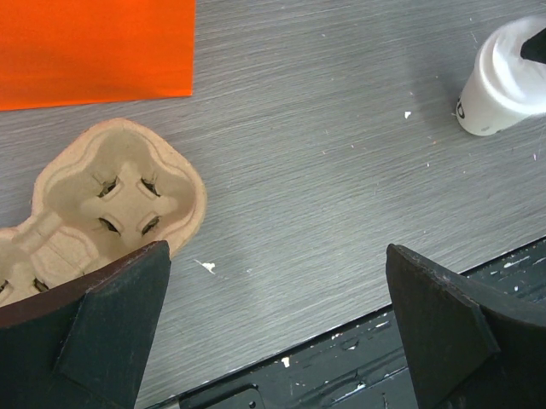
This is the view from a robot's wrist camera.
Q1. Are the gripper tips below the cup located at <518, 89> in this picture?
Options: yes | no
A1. yes

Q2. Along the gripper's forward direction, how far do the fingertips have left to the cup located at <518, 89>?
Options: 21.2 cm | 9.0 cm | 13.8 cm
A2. 21.2 cm

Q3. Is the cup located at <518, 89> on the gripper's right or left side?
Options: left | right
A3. right

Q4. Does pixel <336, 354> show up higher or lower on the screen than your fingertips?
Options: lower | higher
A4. lower

